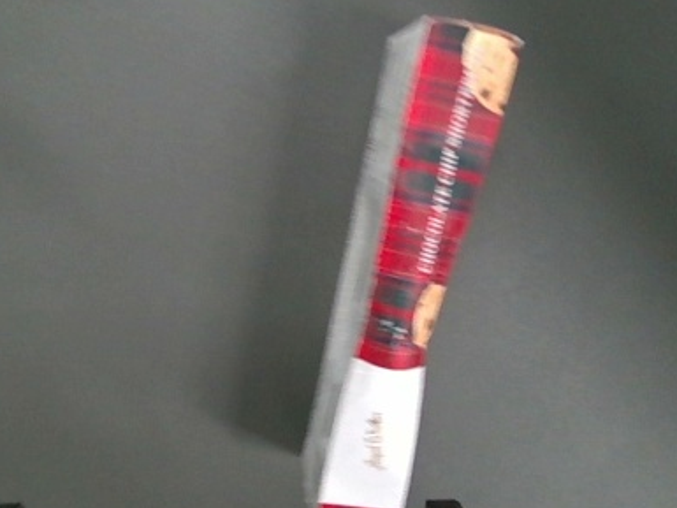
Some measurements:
| camera range to the box at [415, 276] | 28.7 cm |
| pixel [241, 466] camera depth | 38.8 cm |
| direct distance pixel [380, 496]–the box at [415, 276] | 10.5 cm |
| pixel [380, 496] depth estimate | 31.1 cm |
| pixel [517, 62] z-depth | 36.8 cm |
